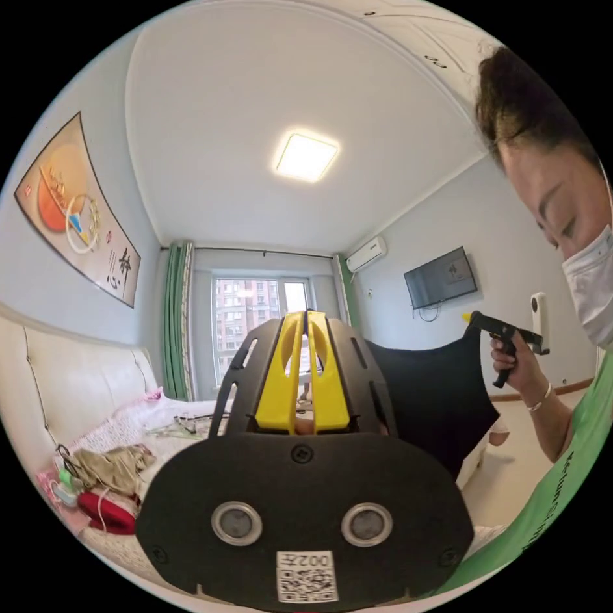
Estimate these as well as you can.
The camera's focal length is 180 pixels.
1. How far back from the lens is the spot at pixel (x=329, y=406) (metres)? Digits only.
0.065
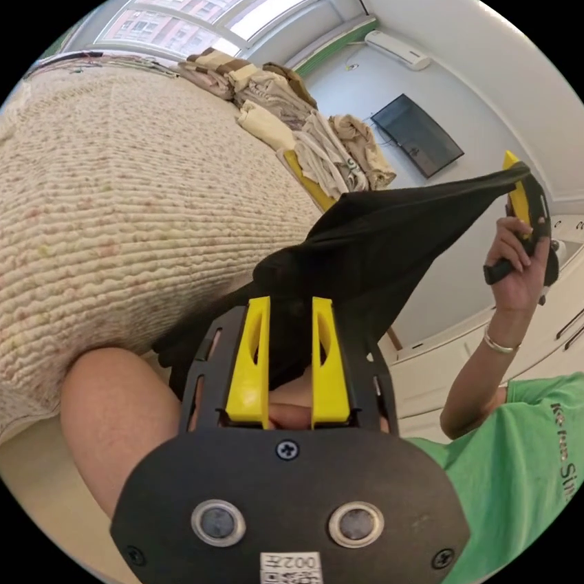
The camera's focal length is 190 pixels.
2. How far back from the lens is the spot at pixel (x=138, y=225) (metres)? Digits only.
0.149
